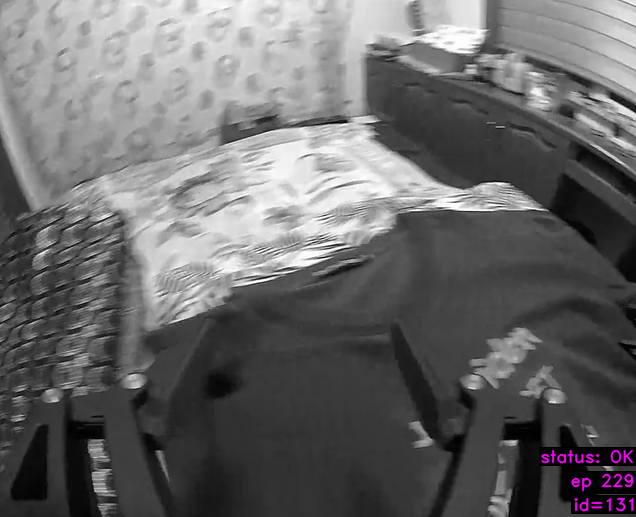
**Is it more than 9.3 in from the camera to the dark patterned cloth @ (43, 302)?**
No.

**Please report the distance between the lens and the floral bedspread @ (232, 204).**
Approx. 33.9 in.

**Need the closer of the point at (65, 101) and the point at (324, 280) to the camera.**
The point at (324, 280).

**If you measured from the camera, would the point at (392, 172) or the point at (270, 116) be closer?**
The point at (392, 172).

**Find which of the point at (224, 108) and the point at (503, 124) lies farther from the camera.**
The point at (224, 108).

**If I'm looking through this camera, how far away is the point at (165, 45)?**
Approx. 49.4 in.

